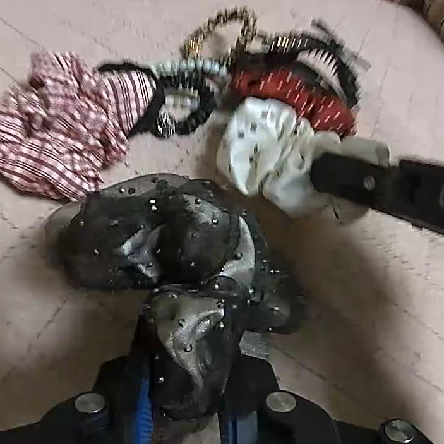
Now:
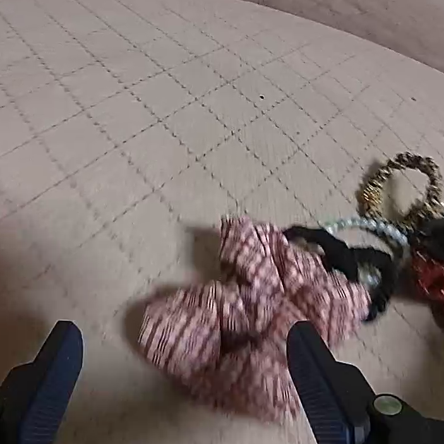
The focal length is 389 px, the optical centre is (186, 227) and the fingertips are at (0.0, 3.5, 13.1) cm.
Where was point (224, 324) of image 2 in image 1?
[22, 113]
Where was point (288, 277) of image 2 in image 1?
[83, 82]
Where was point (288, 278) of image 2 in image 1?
[83, 83]
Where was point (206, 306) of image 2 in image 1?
[8, 104]
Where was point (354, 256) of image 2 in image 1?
[167, 83]
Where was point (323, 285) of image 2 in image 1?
[108, 78]
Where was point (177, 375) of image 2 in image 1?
out of view
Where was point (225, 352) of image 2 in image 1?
[28, 137]
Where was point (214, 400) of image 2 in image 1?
[25, 179]
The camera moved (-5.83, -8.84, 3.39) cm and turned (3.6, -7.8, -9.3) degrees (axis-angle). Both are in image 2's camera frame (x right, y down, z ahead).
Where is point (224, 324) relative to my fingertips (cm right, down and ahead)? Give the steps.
In image 1: (22, 113)
Lens distortion: too large to triangulate
Depth by eye ≈ 14.2 cm
Right of the camera = (x - centre x) * depth / focal length = (224 - 186) * 14.2 / 389 = 1.4 cm
Down from the camera = (y - centre y) * depth / focal length = (324 - 227) * 14.2 / 389 = 3.5 cm
From the fingertips = (right, down, depth) - fingertips = (1.4, 3.5, 14.2) - (0.0, 3.5, 13.1) = (1.4, 0.0, 1.1) cm
If I closed now, would that point be between the fingertips? maybe
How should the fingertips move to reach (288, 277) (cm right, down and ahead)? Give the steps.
In image 1: (83, 82)
Lens distortion: too large to triangulate
Depth by eye ≈ 15.3 cm
Right of the camera ≈ 4.2 cm
Down from the camera ≈ 2.0 cm
From the fingertips = (right, down, depth) - fingertips = (4.2, 2.0, 15.3) - (0.0, 3.5, 13.1) = (4.2, -1.5, 2.2) cm
If I closed now, would that point be between the fingertips? no
